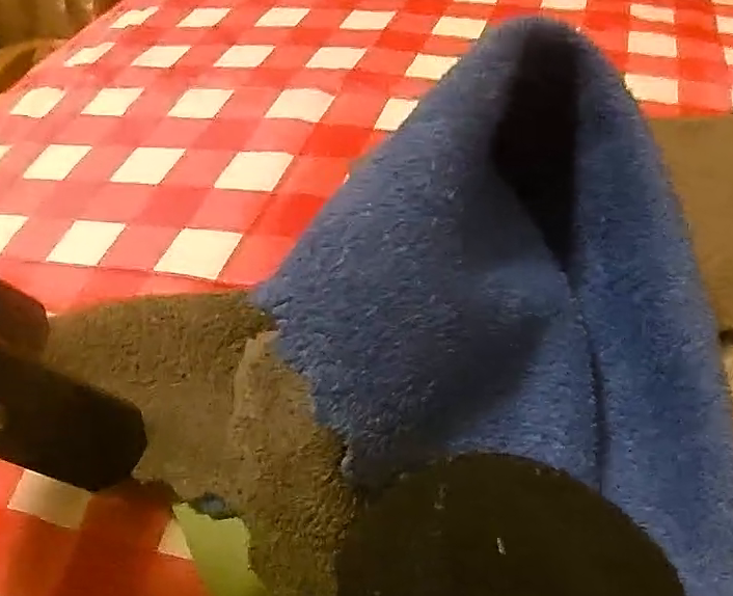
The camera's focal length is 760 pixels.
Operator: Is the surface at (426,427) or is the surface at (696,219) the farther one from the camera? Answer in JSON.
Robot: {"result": "surface at (696,219)"}
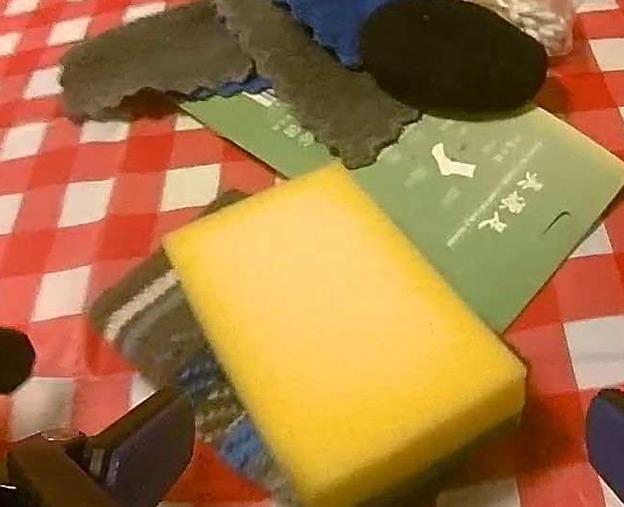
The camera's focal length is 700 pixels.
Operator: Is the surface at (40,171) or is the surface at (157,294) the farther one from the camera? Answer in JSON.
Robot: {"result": "surface at (40,171)"}
